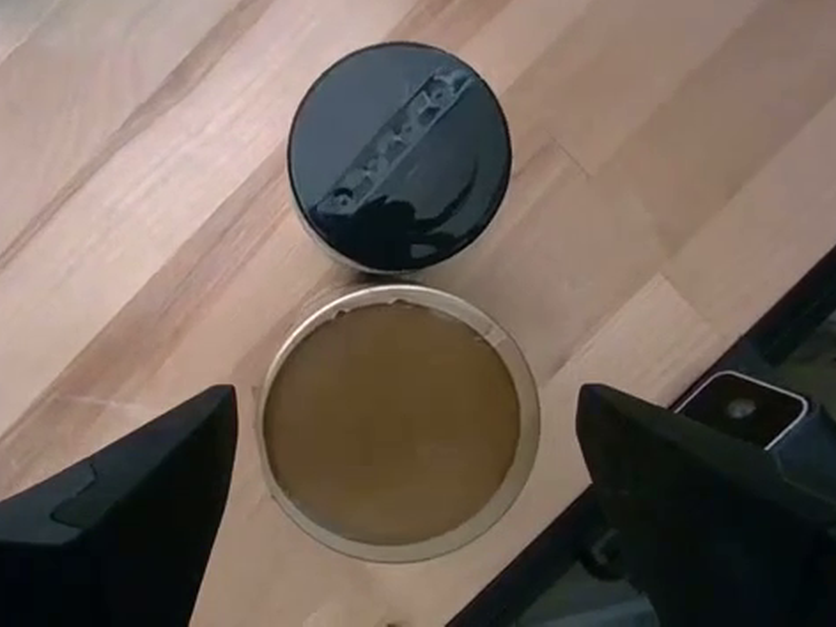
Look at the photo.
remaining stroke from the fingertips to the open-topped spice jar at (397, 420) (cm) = 0.9
